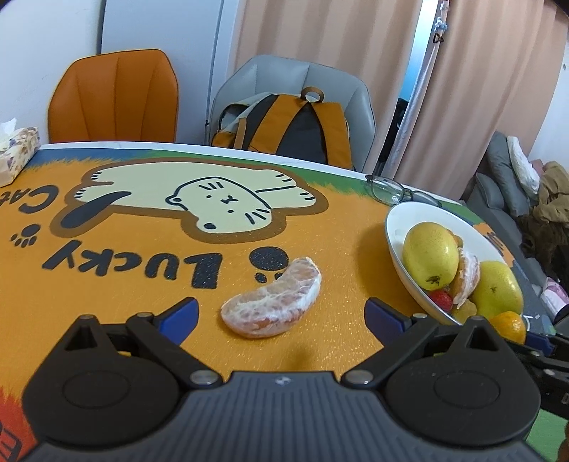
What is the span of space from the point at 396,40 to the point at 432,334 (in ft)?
5.278

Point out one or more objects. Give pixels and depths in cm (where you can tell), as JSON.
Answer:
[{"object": "orange chair", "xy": [114, 96], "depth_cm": 68.2}, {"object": "peeled citrus segment", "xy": [274, 302], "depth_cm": 18.5}, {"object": "backpack", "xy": [292, 128], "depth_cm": 62.2}, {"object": "held orange", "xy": [510, 325]}]

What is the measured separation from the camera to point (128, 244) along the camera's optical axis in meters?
0.221

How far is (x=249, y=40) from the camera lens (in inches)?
42.65

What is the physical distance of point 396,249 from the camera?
0.798ft

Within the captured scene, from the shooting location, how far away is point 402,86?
1248 mm

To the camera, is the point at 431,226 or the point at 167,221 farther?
the point at 167,221

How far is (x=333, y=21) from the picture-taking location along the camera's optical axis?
1.014 m

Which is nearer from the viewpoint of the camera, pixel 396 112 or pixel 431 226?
pixel 431 226

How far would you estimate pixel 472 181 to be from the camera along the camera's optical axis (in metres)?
1.662

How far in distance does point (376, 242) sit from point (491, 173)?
2027 millimetres

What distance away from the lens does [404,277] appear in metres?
0.213

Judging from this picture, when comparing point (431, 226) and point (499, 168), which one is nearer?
point (431, 226)

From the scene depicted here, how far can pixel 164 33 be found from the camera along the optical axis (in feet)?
2.183

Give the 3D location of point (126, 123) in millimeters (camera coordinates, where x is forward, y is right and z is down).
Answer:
(743, -542, -395)

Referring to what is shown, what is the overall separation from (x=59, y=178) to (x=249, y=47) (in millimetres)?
1236

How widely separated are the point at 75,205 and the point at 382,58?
153.2 centimetres

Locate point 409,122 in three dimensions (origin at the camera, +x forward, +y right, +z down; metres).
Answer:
(1.354, 0.764, -0.691)
